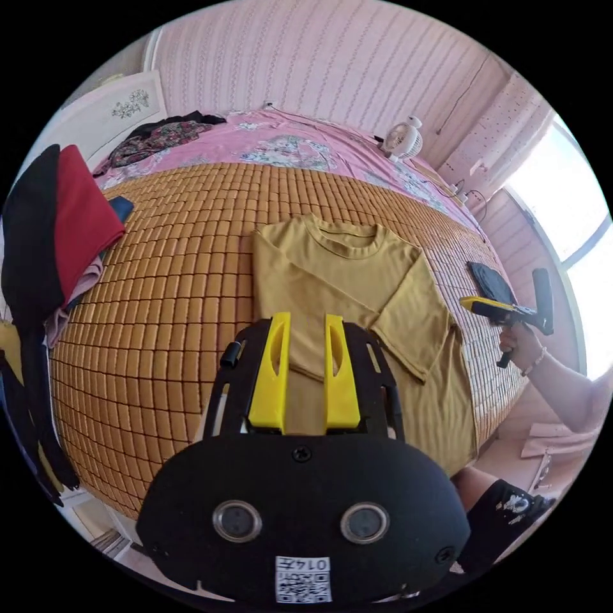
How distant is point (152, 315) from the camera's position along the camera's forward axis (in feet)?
0.698

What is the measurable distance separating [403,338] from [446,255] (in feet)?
1.298

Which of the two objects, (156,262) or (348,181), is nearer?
(156,262)

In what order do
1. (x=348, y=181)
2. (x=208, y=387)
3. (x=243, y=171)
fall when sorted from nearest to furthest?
(x=208, y=387) < (x=243, y=171) < (x=348, y=181)

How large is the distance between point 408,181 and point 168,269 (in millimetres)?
1006

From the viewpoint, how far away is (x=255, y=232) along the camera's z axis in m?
0.309

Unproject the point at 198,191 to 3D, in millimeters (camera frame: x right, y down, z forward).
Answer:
(-267, -289, 327)

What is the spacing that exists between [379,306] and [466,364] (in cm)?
27.6

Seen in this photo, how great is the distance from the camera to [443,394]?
277 millimetres

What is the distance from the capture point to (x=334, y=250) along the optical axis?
337mm

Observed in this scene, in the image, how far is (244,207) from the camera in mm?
335

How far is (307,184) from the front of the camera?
42.2 centimetres

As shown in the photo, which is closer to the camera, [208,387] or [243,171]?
[208,387]

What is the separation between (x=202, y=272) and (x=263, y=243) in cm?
11.6

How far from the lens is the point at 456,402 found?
0.276 m

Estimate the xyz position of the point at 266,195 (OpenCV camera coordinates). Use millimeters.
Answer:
(-102, -275, 366)

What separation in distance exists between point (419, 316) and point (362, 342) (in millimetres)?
312

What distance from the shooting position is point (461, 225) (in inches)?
26.19

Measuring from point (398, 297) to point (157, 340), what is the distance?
1.400 feet

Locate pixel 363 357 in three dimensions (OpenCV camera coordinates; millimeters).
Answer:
(27, 23, 88)

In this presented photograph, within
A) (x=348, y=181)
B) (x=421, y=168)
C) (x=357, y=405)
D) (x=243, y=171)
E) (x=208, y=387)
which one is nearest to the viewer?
(x=357, y=405)

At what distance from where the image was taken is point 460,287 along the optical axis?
432 mm
